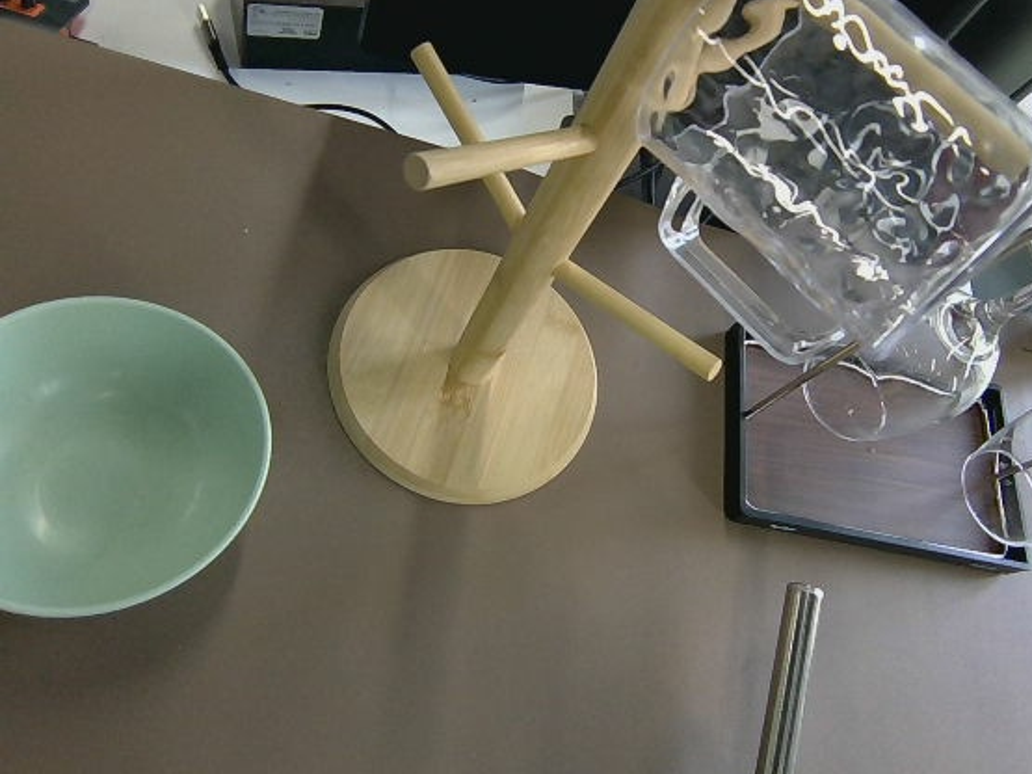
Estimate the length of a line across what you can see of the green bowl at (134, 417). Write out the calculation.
True size: about 12.9 cm
Edges: (135, 300), (135, 603)
Size in the image = 603 - 300 = 303 px
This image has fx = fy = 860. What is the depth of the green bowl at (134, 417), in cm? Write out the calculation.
Depth = focal length * true size / size in the image = 860 * 12.9 / 303 = 36.6 cm
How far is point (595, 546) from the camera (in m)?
0.466
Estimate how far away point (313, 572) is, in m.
0.408
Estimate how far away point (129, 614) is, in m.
0.373
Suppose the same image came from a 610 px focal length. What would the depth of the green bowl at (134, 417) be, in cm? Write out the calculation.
Depth = focal length * true size / size in the image = 610 * 12.9 / 303 = 26.0 cm
